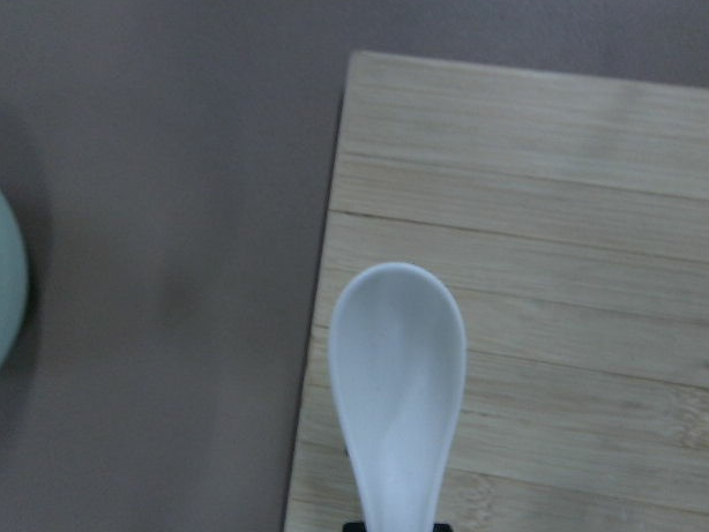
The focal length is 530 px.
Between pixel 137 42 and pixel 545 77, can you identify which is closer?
pixel 545 77

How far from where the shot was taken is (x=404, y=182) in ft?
0.674

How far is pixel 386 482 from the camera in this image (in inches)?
5.60

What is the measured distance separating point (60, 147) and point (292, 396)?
0.148 metres

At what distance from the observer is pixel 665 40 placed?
21.4 centimetres

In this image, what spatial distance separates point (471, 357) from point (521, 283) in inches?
1.32

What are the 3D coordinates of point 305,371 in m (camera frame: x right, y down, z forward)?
(-0.020, 0.043, 0.220)

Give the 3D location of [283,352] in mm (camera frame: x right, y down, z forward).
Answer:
(-29, 36, 222)

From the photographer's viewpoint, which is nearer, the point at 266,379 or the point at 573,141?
the point at 573,141

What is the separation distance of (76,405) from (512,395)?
0.181m

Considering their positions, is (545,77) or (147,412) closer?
(545,77)

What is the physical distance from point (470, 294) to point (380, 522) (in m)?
0.092

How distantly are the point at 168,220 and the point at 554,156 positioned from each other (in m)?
0.159

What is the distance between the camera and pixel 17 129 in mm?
234

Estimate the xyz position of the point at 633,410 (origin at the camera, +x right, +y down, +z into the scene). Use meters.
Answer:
(0.102, 0.053, 0.196)

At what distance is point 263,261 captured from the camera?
0.224 metres

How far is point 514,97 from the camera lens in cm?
20.3

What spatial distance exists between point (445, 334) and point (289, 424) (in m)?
0.091

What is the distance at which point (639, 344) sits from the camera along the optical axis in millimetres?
197

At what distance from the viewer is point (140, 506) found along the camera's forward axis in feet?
0.739

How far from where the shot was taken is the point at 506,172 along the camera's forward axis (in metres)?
0.203
